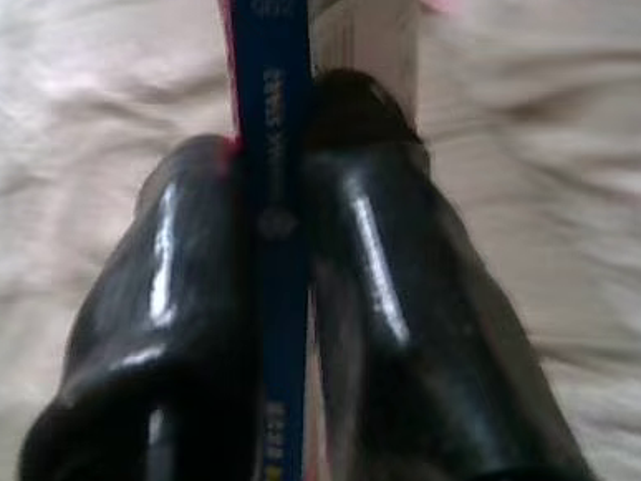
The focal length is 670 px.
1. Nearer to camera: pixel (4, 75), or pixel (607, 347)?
Pixel (607, 347)
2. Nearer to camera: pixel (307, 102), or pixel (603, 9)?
Pixel (307, 102)
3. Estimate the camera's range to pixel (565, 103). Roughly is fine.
About 470 mm
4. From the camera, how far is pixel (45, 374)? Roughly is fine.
About 453 mm
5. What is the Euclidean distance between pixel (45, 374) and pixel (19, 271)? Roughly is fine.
About 106 mm
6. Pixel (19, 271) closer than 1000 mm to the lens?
Yes
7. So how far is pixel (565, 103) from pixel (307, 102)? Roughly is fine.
About 429 mm
